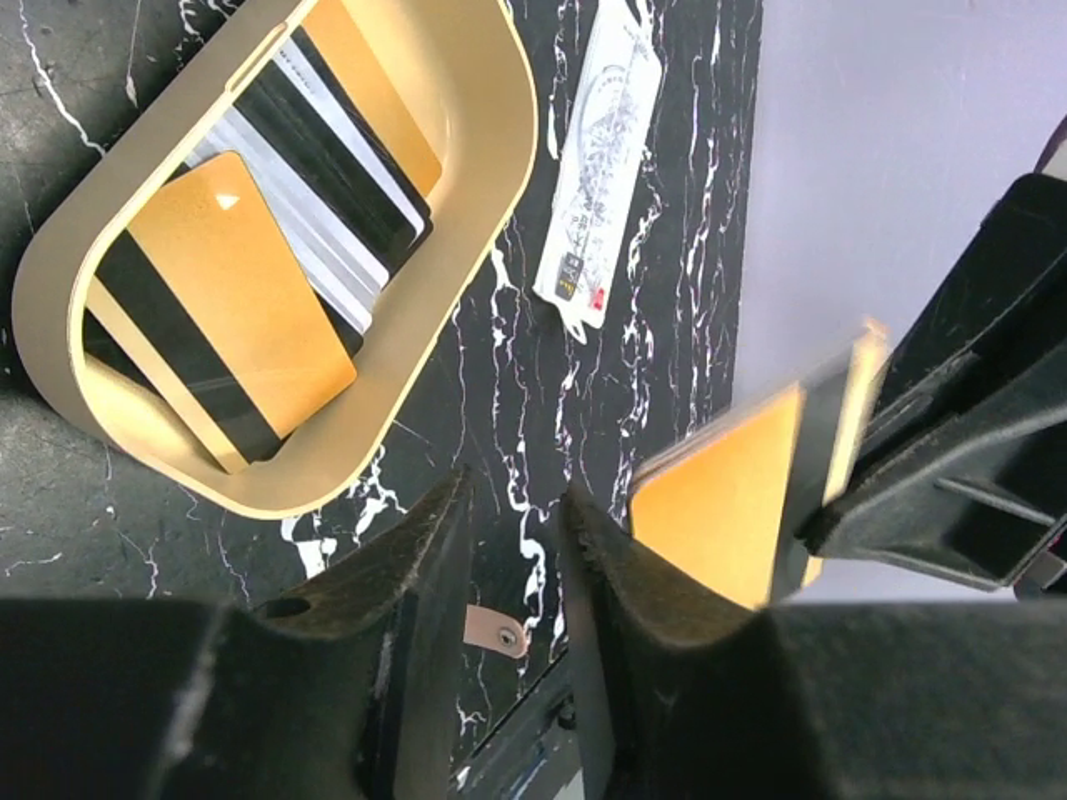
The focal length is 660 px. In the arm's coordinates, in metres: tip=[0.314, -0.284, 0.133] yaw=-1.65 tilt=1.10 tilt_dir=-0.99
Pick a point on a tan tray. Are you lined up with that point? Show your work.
Tan tray: at (454, 59)
Spot straight below the gripper: (513, 487)
Error right in the image: about 0.099 m (measured parallel to the ground, though from here the point appears left of the landing spot)
Error up in the image: about 0.114 m
Image right, in the arm's axes = (cos(yaw), sin(yaw)) = (cos(-1.65), sin(-1.65)) = (-0.079, -0.997)
Image up, in the arm's axes = (-sin(yaw), cos(yaw)) = (0.997, -0.079)
Move = error right * image right + error up * image up = 0.099 * (-0.079, -0.997) + 0.114 * (0.997, -0.079) = (0.106, -0.108) m
Target = tip + move = (0.314, -0.284) + (0.106, -0.108) = (0.420, -0.392) m
Distance to move = sqrt(0.106^2 + (-0.108)^2) = 0.151 m
Lined up (within 0.02 m)? 0.151 >= 0.02, so no
